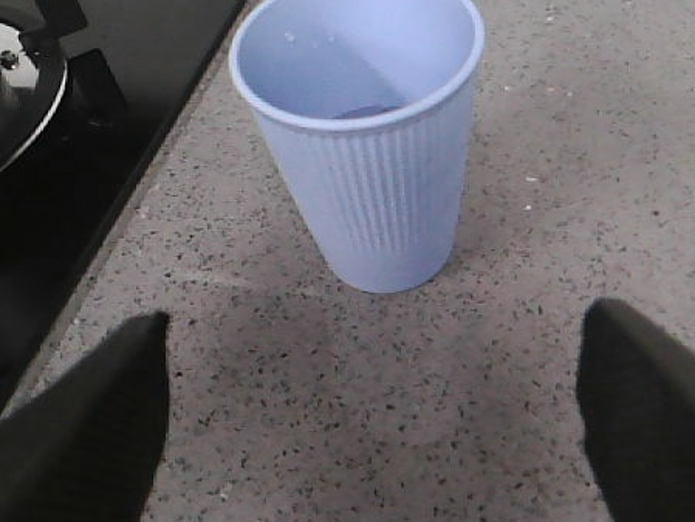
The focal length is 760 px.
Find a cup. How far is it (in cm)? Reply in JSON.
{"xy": [356, 62], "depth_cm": 28.2}
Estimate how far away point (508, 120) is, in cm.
36.2
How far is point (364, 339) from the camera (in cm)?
28.8
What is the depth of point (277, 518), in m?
0.247
